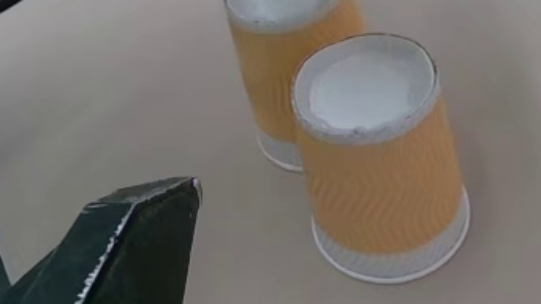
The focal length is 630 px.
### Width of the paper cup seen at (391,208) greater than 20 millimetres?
yes

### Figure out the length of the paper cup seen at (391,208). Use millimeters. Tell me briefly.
It's 102 millimetres long.

